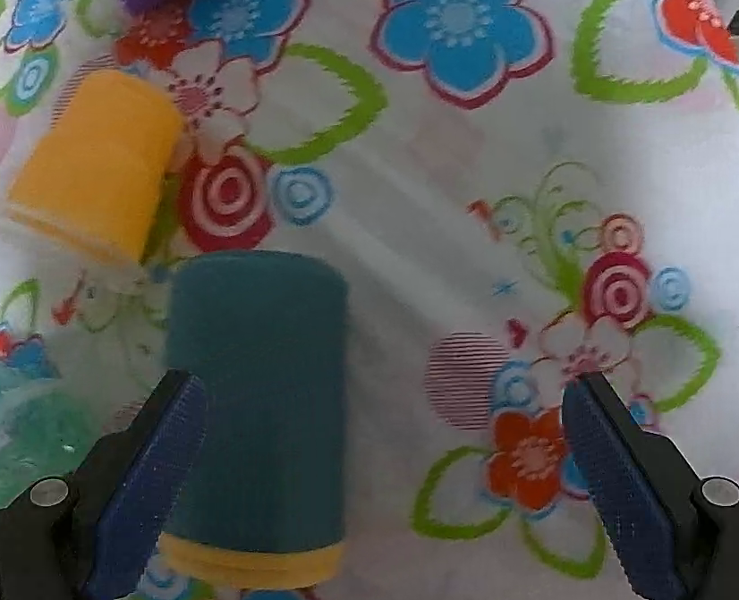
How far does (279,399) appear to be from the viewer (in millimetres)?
168

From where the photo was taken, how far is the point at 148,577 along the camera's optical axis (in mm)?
219

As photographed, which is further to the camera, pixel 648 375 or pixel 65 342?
pixel 65 342

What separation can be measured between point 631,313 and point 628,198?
0.147ft

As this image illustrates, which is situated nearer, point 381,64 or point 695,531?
point 695,531

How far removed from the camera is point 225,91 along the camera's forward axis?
243 millimetres

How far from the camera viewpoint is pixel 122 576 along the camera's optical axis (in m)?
0.07

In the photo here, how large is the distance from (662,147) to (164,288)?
0.22 meters

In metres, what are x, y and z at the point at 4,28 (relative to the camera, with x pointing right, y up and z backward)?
(-0.273, 0.190, -0.304)

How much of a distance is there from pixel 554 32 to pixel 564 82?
0.086 ft

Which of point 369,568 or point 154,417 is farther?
point 369,568

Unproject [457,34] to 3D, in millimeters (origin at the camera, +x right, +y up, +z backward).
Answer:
(39, 116, -220)

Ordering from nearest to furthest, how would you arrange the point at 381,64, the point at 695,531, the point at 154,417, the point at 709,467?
the point at 695,531 → the point at 154,417 → the point at 709,467 → the point at 381,64

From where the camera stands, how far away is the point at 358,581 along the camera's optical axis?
0.654 feet

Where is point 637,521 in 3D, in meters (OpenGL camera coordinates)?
(0.045, -0.039, -0.080)

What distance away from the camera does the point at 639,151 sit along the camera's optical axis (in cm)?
19.6

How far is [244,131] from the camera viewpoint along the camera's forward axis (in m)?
0.24

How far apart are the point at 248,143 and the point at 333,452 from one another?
0.454 feet

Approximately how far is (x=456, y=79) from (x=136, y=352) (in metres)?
0.19

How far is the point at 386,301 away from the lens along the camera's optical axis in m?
0.21

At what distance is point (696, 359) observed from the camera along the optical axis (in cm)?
18.1

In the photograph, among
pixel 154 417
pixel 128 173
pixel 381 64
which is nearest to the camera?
pixel 154 417

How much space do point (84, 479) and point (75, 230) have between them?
0.14 metres
